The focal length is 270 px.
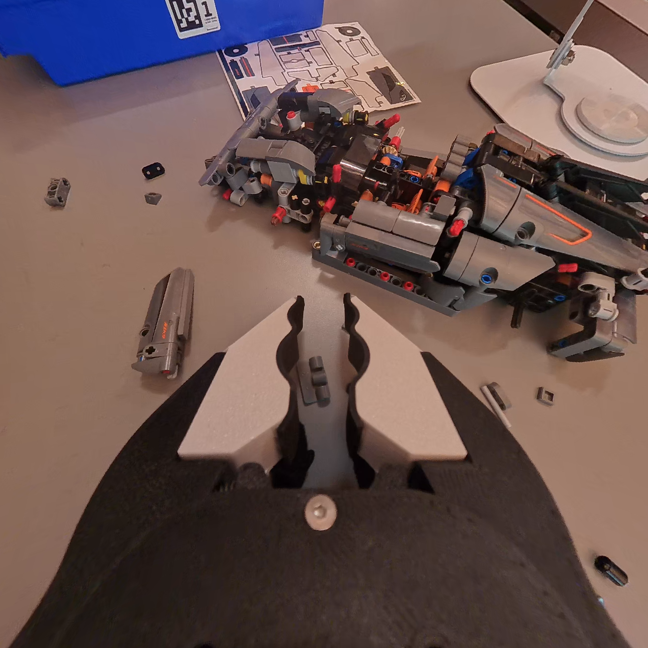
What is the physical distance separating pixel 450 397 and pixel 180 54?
379 mm

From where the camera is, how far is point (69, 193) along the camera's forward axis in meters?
0.202

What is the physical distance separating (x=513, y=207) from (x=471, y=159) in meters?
0.040

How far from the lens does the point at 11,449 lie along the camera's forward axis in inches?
5.51

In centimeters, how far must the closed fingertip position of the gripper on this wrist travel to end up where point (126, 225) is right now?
15.8

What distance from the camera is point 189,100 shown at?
24.6cm

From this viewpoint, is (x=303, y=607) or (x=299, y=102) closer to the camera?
(x=303, y=607)

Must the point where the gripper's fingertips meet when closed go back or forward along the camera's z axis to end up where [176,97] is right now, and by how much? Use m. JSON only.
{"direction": "forward", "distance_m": 0.094}

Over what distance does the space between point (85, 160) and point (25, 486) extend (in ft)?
0.749

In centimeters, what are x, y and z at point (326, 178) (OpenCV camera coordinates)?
(0.2, -8.6, 16.1)

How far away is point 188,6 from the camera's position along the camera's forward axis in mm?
236

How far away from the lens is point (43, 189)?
0.666 feet

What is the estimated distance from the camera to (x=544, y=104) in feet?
0.828

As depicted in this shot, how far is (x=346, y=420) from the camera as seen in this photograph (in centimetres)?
15.1

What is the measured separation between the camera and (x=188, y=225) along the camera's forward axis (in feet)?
0.643

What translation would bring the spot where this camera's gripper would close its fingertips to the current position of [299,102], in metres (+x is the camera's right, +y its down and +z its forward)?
(-0.017, -0.135, 0.031)

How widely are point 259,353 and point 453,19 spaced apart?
0.451 m

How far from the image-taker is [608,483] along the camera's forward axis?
0.468ft

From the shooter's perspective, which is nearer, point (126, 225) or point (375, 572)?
point (375, 572)

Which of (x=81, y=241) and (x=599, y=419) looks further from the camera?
(x=81, y=241)

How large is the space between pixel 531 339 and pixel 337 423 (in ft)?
0.437

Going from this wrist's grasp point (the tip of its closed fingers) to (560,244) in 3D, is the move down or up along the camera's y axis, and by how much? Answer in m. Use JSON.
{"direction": "up", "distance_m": 0.025}

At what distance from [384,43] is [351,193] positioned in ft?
0.826

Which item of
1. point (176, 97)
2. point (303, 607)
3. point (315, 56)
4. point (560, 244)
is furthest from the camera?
point (315, 56)

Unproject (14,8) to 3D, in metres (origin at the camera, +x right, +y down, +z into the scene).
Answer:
(-0.224, -0.228, 0.197)

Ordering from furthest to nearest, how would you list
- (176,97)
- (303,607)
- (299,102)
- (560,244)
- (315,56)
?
(315,56)
(176,97)
(299,102)
(560,244)
(303,607)

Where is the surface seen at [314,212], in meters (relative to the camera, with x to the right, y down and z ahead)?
(-0.007, -0.078, 0.190)
